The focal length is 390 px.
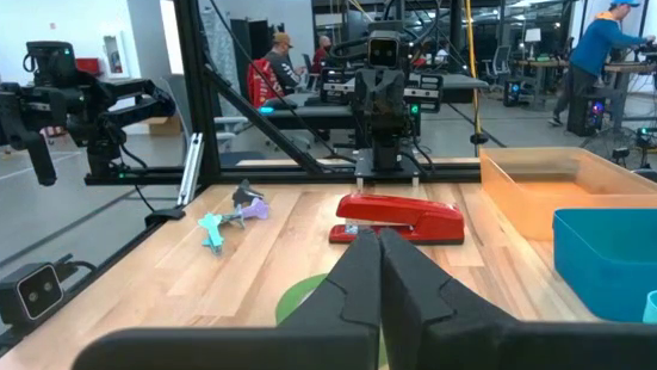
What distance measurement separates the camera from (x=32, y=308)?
390 millimetres

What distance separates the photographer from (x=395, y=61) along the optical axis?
579 mm

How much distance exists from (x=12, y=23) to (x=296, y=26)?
3.157 m

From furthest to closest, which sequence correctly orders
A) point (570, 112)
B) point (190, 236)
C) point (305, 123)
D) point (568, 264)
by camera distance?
point (570, 112) > point (305, 123) > point (190, 236) > point (568, 264)

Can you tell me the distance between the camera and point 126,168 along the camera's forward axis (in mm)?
874

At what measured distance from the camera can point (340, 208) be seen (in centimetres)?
52.3

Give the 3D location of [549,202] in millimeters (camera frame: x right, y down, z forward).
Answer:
(286, 22, 489)

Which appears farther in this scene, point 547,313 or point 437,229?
point 437,229

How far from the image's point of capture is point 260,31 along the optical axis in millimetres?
5094

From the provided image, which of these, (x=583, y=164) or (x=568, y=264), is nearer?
(x=568, y=264)

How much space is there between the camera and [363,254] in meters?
0.087

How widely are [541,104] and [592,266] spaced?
18.770 feet

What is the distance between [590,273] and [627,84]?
4.461 metres

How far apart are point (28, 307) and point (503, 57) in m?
5.757

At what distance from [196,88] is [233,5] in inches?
198.93

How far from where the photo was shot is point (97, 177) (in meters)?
0.840

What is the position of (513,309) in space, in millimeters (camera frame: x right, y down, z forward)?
(186, 125, 381)

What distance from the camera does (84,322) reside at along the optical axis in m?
0.399

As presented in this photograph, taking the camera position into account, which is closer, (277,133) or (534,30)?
(277,133)

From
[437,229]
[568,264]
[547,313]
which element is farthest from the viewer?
[437,229]

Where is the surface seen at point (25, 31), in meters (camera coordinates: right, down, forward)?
(-3.374, -1.711, 4.369)

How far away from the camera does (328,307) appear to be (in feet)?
0.207

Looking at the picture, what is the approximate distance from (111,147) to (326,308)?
89.8 centimetres
